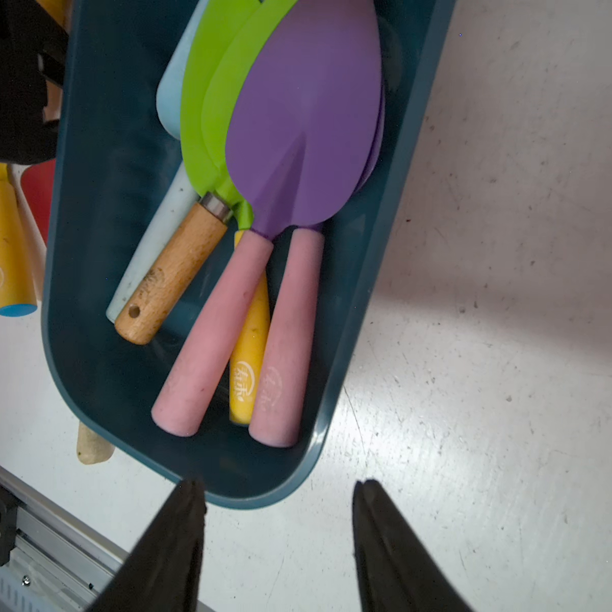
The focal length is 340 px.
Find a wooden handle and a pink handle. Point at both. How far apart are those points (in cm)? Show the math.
Wooden handle: at (201, 232), depth ≈ 18.6 cm
Pink handle: at (180, 406), depth ≈ 16.9 cm
Offset in the image plane ≈ 8.3 cm
Depth offset = 18.6 - 16.9 = 1.7 cm
Straight-line distance = sqrt(offset in the image plane^2 + depth offset^2) = sqrt(8.3^2 + 1.7^2) = 8.5 cm
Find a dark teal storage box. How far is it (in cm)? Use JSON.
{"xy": [116, 154], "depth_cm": 19.5}
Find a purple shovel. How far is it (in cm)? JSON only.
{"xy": [306, 113], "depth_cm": 15.8}
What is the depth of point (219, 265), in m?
0.218
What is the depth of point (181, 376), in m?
0.171
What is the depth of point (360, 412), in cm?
19.6
